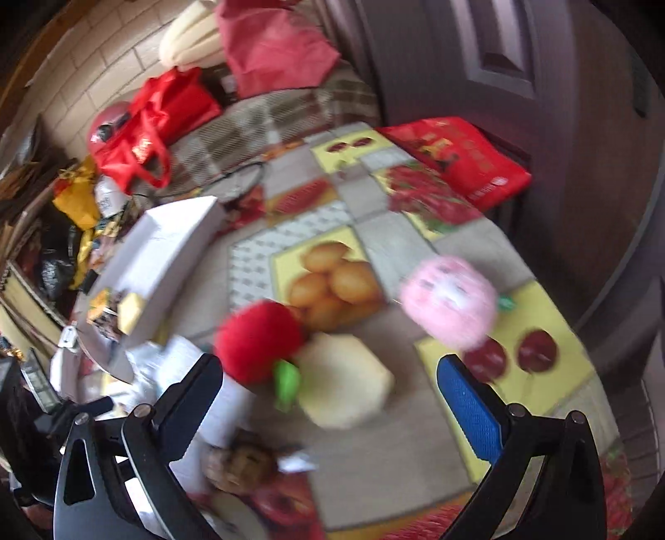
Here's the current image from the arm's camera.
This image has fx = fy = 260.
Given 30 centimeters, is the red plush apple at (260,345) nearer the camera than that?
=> Yep.
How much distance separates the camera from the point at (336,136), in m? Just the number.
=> 0.457
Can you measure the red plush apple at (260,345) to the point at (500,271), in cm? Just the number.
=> 20.5
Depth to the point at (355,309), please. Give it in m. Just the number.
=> 0.221
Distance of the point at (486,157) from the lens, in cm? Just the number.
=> 44.2
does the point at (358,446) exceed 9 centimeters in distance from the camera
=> Yep.
